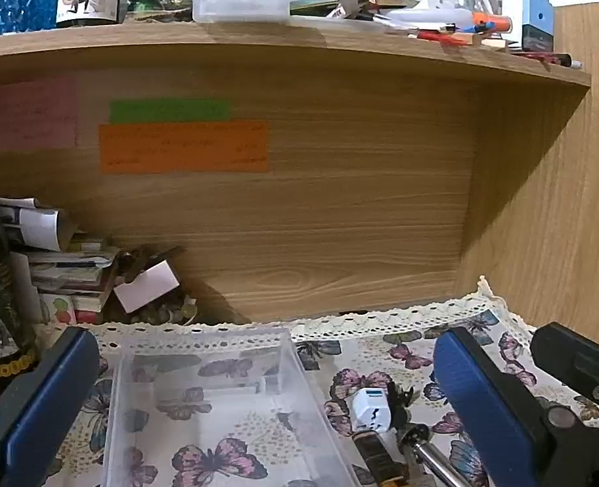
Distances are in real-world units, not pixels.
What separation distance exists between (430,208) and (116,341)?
467mm

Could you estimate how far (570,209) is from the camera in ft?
1.292

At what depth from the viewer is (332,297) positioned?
1.939 feet

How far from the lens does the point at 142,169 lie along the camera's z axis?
18.23 inches

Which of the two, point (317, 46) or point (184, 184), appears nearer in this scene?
point (317, 46)

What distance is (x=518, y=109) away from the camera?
1.507 feet

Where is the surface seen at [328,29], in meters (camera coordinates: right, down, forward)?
(0.023, -0.150, 0.256)

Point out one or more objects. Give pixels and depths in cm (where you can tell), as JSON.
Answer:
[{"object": "butterfly cloth", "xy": [399, 357], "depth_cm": 46.8}, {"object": "clear plastic bin", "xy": [228, 455]}, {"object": "adapter", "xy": [369, 413], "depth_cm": 34.8}, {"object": "shelf", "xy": [201, 48]}]

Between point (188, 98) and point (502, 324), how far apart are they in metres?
0.513

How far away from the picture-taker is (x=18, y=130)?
398 millimetres

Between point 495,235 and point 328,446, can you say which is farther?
point 495,235

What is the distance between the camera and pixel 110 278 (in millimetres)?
411

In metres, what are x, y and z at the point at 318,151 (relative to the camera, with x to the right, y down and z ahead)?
(0.026, -0.119, 0.514)

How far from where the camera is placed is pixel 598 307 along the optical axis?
1.168 ft

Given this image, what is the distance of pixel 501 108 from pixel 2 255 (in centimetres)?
62.0

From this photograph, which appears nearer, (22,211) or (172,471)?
(172,471)

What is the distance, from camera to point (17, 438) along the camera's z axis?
5.8cm

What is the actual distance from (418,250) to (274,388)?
323 millimetres
